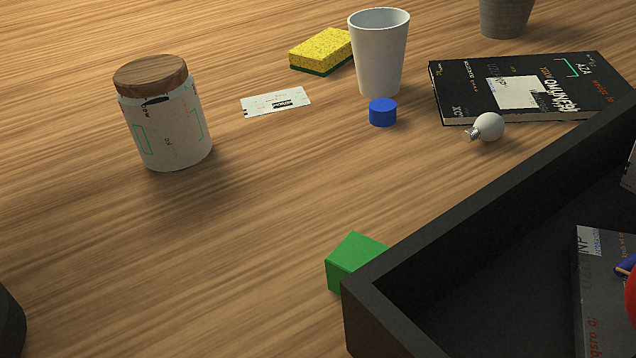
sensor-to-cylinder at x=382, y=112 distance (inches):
20
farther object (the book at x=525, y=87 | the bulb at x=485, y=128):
book
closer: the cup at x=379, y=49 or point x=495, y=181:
point x=495, y=181
